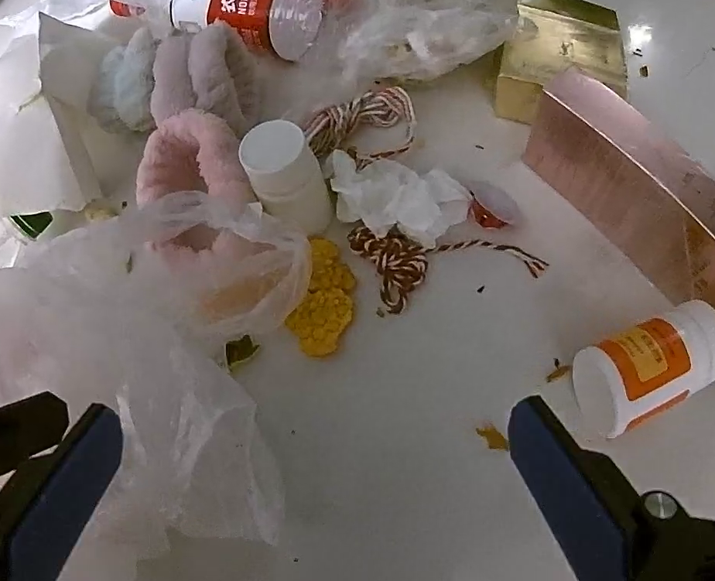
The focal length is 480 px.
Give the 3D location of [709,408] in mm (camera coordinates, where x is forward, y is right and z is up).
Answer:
(185, 180, -60)

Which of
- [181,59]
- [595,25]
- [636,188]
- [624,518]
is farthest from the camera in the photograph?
[595,25]

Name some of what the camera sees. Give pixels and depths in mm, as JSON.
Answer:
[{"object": "orange-labelled pill bottle", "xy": [651, 370], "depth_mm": 160}, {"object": "white table", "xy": [396, 579], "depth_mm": 178}]

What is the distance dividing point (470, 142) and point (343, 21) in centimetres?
10.4

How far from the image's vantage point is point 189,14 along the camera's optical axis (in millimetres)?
266

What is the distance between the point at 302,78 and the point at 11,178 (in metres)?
0.19

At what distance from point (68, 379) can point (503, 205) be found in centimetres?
21.8

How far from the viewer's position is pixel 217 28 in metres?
0.22

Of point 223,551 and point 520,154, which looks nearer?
point 223,551

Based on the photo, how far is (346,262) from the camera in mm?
234

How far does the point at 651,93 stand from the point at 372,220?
222 mm

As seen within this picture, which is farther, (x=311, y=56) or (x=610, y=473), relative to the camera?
(x=311, y=56)

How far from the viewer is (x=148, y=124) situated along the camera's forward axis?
26.4cm

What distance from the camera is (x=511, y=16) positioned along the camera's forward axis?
208mm

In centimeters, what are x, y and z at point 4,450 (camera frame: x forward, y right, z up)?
(9.6, -9.4, -4.5)

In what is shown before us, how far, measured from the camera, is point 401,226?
0.717ft

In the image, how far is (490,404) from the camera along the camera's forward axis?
202 millimetres

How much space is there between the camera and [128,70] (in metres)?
0.25
